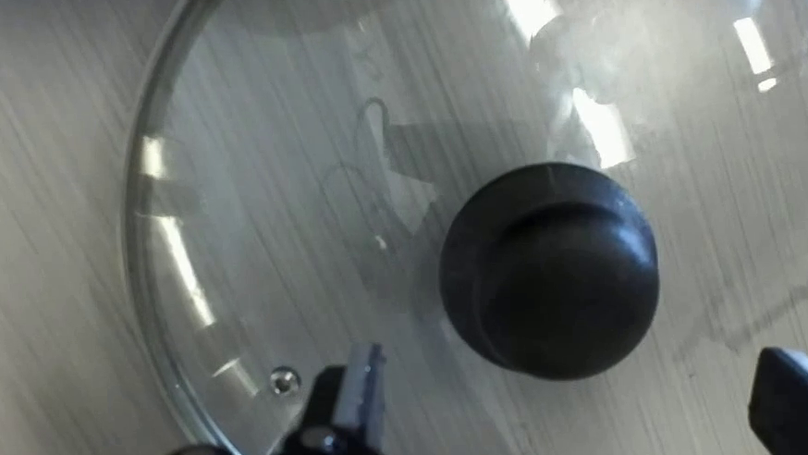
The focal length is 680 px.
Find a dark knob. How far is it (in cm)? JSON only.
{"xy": [549, 255], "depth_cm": 15.9}
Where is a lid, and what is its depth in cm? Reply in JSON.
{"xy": [544, 169], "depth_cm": 18.0}
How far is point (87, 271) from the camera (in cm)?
22.1
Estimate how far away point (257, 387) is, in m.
0.234
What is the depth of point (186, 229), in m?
0.219
